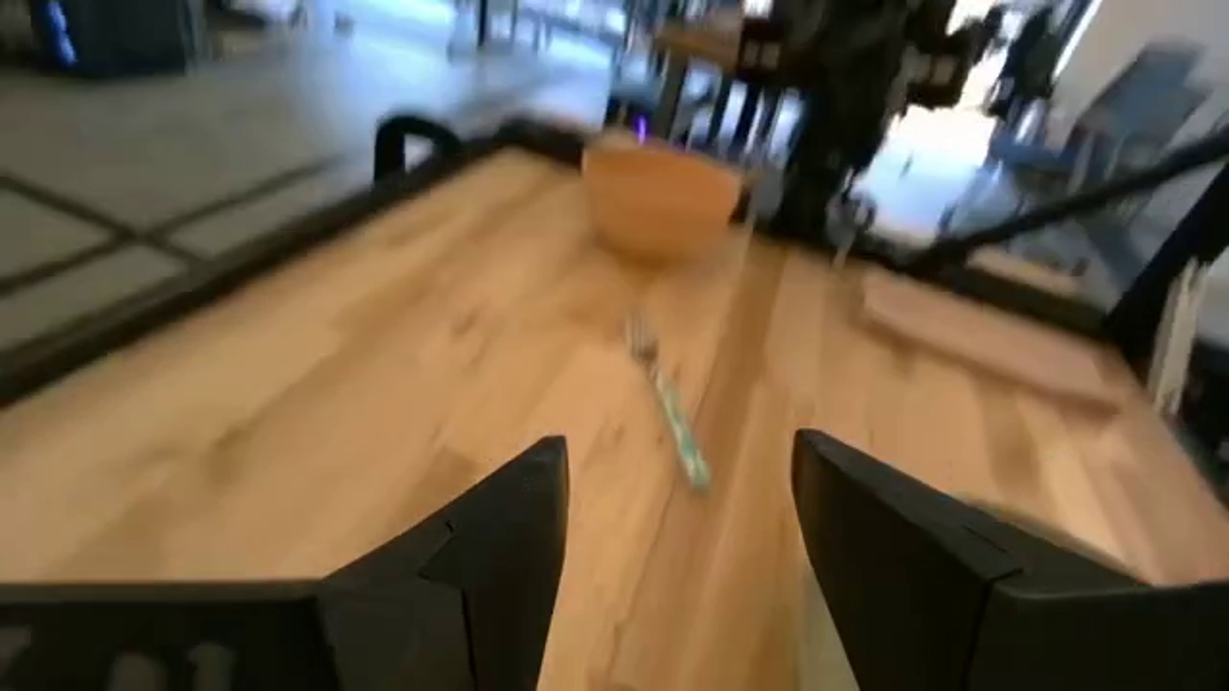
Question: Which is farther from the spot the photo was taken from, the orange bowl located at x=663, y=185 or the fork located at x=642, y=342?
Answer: the orange bowl

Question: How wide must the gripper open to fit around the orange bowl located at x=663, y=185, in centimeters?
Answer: 13.2 centimeters

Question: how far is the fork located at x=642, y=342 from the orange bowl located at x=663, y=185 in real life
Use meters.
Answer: 0.224 meters

